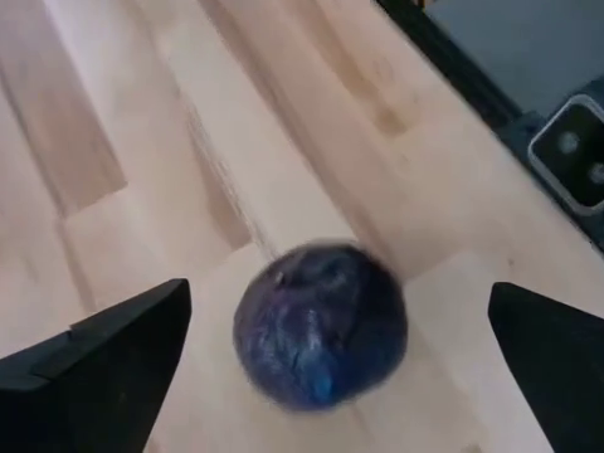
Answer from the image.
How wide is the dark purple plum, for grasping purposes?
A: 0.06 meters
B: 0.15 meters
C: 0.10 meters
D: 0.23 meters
A: 0.06 meters
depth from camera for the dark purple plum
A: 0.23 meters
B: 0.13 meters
B: 0.13 meters
